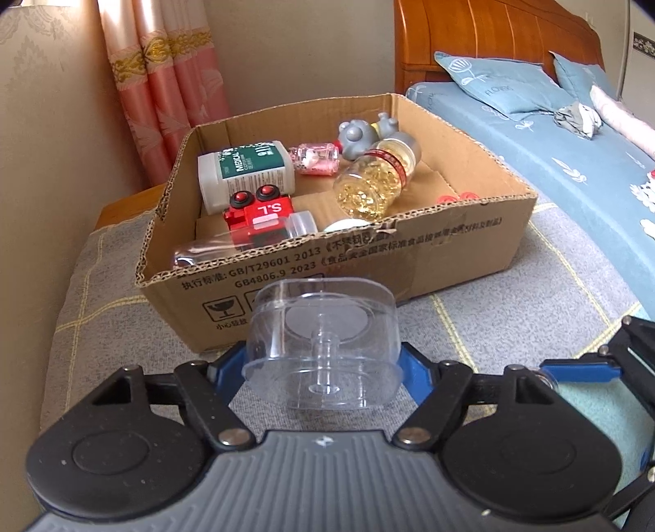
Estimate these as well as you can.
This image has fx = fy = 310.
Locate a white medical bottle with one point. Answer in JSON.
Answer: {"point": [242, 172]}
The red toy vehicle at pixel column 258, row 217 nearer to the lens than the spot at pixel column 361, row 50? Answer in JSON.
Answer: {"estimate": true}
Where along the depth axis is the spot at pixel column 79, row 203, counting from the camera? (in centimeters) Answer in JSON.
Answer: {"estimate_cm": 31.2}
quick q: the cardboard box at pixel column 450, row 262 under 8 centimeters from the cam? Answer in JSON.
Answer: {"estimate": false}
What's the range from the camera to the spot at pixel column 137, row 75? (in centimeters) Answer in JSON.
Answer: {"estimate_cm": 37.4}
